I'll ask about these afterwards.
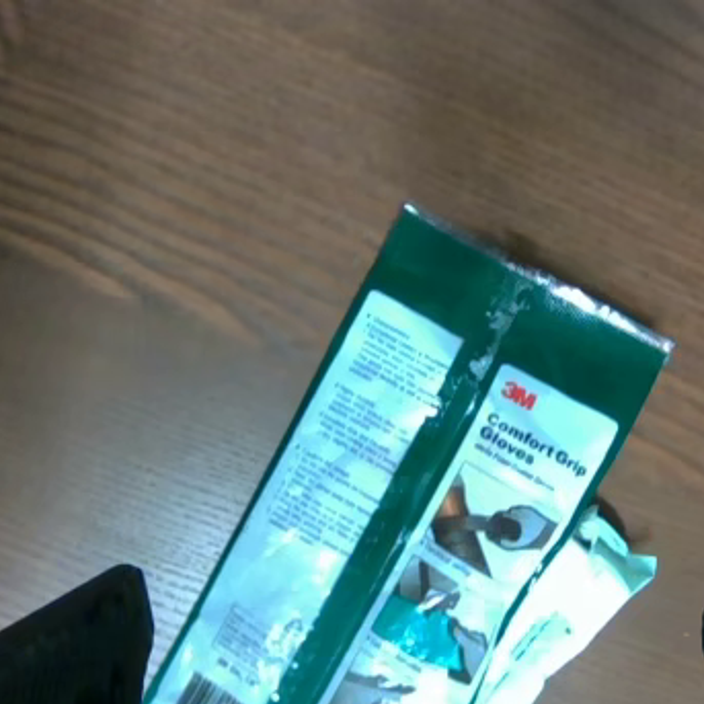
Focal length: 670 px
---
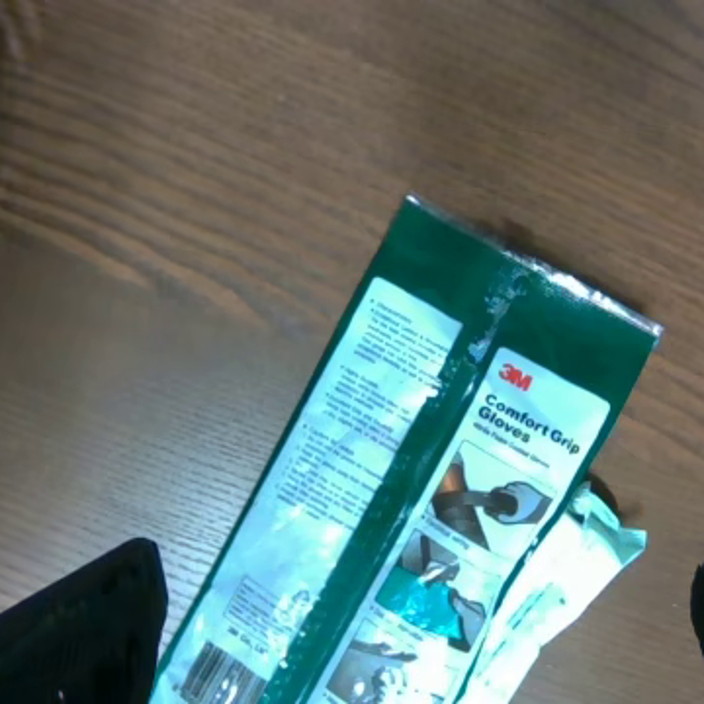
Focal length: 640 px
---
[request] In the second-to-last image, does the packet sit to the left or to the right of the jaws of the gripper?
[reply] right
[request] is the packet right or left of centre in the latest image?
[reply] right
